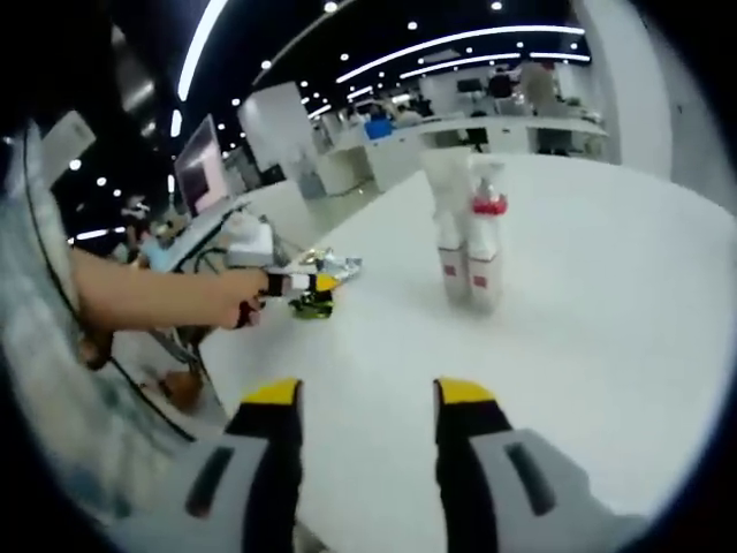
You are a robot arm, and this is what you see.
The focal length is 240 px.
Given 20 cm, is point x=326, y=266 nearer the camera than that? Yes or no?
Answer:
no
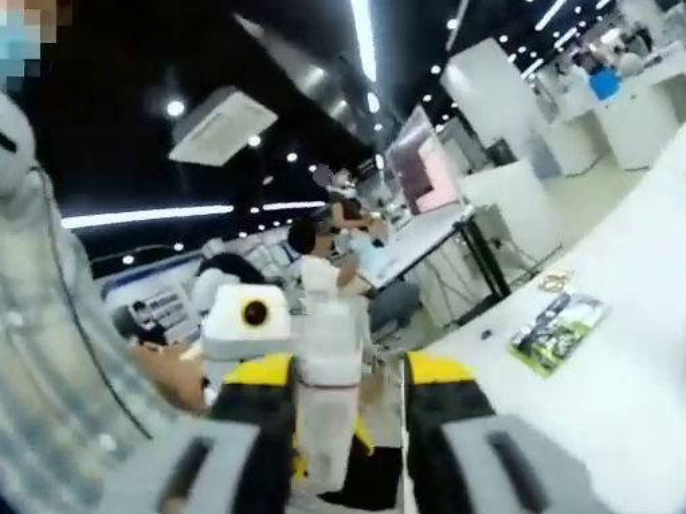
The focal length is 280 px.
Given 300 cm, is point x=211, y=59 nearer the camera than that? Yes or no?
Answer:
yes
